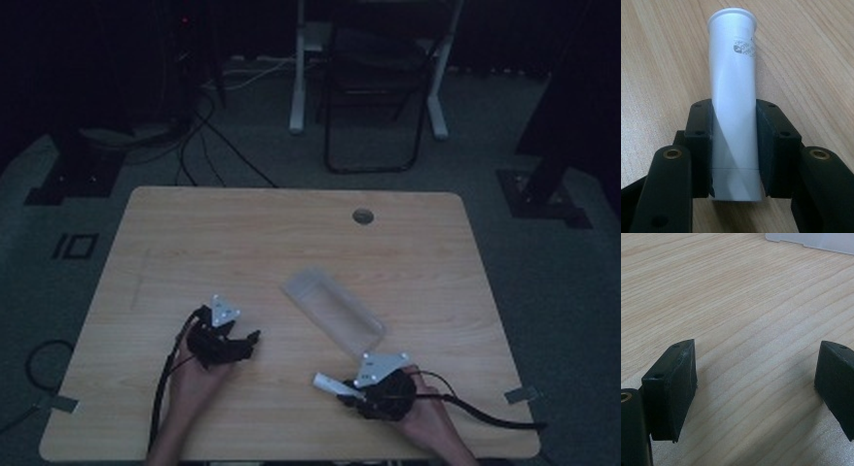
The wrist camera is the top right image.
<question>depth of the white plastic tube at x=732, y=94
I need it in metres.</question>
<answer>~0.089 metres</answer>
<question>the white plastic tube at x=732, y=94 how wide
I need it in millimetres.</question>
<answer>~18 millimetres</answer>
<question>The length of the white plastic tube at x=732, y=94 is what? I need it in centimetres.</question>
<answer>~7.8 centimetres</answer>
